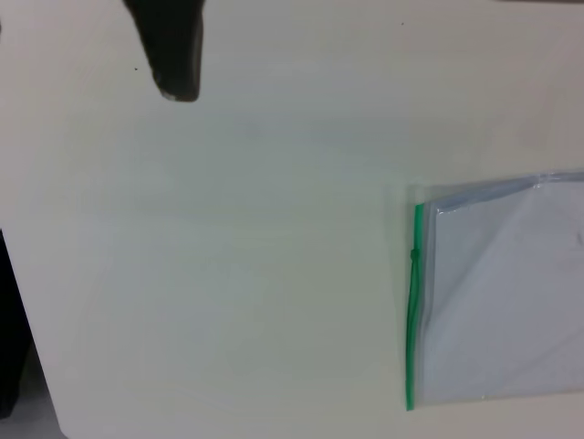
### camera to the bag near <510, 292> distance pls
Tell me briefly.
Estimated at 0.594 m.

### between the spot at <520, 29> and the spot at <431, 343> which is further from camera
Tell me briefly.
I'd go with the spot at <431, 343>.

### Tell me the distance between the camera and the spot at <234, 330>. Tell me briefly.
Somewhere near 0.612 m.

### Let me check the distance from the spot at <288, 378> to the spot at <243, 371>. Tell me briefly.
Looks like 0.054 m.

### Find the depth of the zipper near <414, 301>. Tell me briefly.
About 0.594 m from the camera.

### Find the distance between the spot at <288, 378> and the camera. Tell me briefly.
It's about 0.650 m away.

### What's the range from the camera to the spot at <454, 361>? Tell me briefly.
Around 0.642 m.

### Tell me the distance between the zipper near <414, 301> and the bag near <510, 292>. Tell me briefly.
I get 0.101 m.

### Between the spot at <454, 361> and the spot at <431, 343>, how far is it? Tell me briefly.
Close to 0.042 m.

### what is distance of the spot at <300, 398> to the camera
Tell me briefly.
Looks like 0.667 m.

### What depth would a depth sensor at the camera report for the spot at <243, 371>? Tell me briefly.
The camera is 0.644 m from the spot at <243, 371>.

